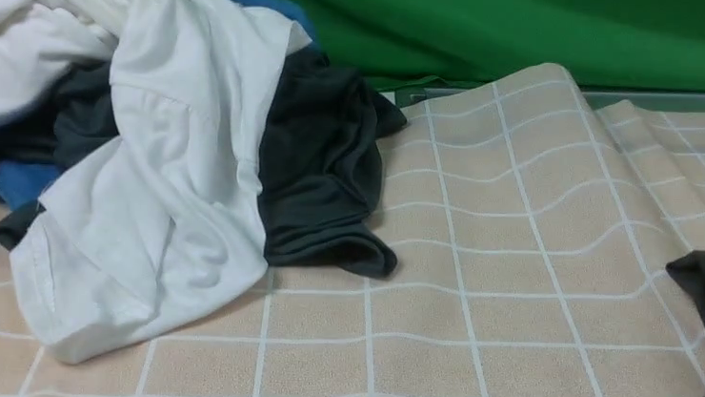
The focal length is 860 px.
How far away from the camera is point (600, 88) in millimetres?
631

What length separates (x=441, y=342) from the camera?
0.37m

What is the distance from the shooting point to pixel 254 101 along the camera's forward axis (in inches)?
18.51

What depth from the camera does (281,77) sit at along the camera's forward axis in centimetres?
49.7

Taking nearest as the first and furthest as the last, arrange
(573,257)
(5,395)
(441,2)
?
(5,395)
(573,257)
(441,2)

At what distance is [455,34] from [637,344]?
1.017 ft

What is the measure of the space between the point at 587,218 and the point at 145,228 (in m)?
0.23

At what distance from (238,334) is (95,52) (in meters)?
0.19

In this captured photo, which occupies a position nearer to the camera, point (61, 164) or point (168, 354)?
point (168, 354)

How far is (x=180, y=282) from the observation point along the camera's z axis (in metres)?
0.40

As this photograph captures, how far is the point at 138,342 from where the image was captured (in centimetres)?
37.1

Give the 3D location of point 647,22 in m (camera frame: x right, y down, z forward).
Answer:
(0.208, -0.123, 0.620)

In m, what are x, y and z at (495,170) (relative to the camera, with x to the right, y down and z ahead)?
(0.085, -0.016, 0.511)

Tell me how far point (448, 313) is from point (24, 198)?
0.761 feet

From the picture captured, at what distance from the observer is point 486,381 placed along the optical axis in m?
0.35

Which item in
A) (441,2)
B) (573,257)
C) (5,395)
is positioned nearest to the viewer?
(5,395)

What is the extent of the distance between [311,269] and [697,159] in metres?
0.26

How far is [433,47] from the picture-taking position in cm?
62.9

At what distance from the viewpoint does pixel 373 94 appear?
552mm

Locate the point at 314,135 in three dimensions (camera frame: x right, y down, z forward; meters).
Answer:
(-0.022, -0.036, 0.505)

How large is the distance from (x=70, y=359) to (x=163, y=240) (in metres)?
0.08

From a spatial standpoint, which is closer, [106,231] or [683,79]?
[106,231]

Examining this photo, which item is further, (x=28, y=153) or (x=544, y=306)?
(x=28, y=153)
